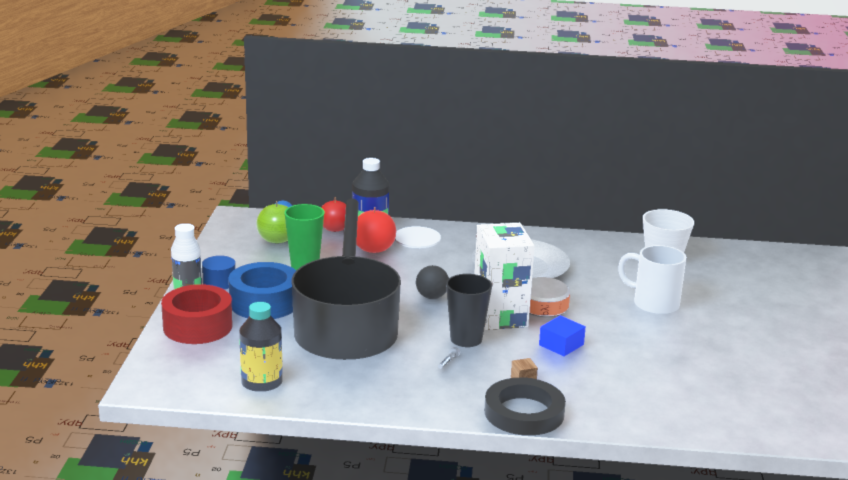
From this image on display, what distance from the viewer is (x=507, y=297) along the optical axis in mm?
1982

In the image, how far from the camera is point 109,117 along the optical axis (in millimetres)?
4706

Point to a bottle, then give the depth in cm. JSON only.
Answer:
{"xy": [260, 350], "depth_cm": 178.4}

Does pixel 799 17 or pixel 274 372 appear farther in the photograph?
pixel 799 17

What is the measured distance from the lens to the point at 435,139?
2.656 metres

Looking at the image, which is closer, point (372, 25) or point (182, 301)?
point (182, 301)

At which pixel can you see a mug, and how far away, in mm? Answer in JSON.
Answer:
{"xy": [657, 278], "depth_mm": 2044}

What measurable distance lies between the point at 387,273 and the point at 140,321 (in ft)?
4.897

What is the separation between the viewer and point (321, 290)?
202.1 cm

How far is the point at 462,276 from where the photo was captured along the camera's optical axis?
1959mm

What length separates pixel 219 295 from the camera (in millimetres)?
1976

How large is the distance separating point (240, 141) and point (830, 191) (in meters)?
2.445

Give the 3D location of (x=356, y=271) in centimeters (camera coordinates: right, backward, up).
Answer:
(-11.0, -202.1, -5.1)

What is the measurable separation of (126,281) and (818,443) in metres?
2.253

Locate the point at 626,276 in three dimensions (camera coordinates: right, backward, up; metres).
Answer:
(0.345, -2.118, -0.062)

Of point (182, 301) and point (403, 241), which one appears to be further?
point (403, 241)

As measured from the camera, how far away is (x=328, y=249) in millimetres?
2250

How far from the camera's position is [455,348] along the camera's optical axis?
1915 mm

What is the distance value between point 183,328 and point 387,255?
45.3 cm
